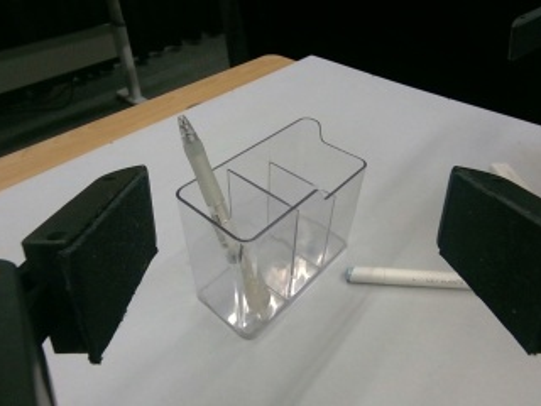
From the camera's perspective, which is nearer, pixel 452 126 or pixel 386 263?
pixel 386 263

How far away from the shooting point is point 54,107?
6.299 feet

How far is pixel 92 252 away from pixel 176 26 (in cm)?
275.2

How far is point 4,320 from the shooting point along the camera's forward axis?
0.054m

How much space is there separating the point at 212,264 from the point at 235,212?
42 mm

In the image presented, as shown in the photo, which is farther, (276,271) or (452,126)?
(452,126)

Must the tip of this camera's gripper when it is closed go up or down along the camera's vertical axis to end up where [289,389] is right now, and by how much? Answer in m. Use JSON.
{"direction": "down", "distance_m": 0.116}

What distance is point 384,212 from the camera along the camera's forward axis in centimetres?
35.6

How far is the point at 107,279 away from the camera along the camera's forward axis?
0.078m

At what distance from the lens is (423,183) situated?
15.34 inches

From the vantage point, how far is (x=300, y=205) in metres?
0.210

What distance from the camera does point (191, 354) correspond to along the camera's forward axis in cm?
24.8

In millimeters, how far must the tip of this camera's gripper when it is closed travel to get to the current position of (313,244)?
148

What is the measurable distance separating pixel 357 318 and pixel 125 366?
16.4 cm

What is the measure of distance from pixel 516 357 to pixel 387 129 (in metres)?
0.303

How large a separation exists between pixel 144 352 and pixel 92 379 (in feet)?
0.113

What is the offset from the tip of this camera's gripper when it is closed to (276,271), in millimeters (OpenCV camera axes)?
(-6, 41, 118)

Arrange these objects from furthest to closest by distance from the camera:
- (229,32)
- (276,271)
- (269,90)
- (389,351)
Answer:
(229,32) → (269,90) → (389,351) → (276,271)

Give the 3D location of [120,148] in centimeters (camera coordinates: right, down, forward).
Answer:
(-17.7, -6.5, 43.5)

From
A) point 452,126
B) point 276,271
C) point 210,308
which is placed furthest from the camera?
point 452,126

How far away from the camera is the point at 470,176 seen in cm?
8.0

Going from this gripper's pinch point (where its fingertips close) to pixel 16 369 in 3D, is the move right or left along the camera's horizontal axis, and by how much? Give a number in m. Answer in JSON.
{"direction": "left", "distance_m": 0.042}

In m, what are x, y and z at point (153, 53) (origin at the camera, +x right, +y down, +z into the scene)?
(-0.781, -0.995, 2.432)

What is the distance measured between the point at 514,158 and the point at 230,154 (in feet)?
1.088

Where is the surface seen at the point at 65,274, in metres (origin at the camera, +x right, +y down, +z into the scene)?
(-0.037, 0.013, 0.066)

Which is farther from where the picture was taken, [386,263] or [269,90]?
[269,90]

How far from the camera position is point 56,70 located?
1.594 metres
